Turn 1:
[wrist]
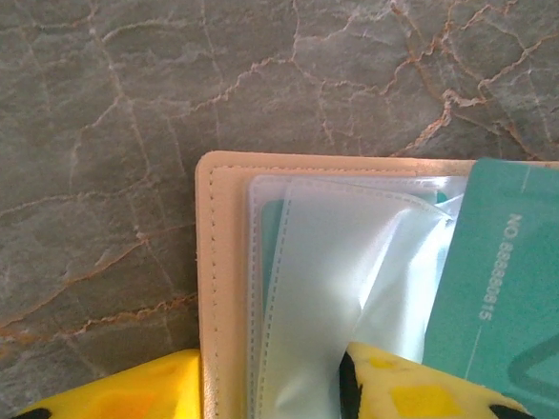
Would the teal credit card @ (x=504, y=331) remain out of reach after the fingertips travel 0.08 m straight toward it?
no

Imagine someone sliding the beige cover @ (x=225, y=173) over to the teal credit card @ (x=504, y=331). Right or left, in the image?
right

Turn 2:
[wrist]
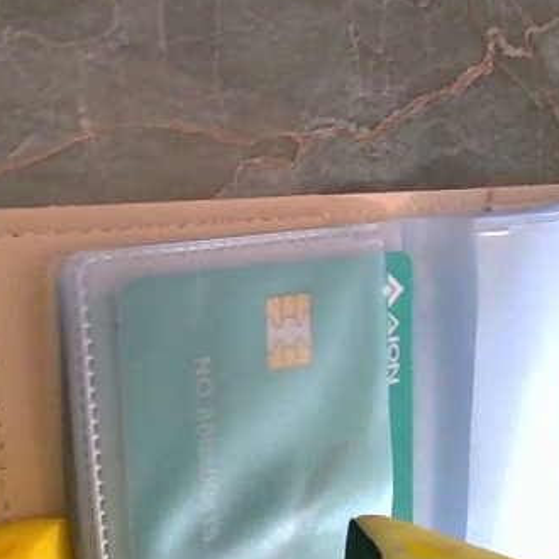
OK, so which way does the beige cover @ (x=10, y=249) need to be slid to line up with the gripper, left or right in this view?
right

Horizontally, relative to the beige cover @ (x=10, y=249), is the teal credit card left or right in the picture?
right

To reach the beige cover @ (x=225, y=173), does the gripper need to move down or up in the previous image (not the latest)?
up

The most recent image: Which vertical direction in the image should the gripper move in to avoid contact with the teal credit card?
down

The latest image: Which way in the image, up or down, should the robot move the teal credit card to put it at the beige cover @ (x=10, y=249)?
up

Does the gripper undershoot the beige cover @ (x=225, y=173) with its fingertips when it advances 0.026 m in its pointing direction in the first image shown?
no

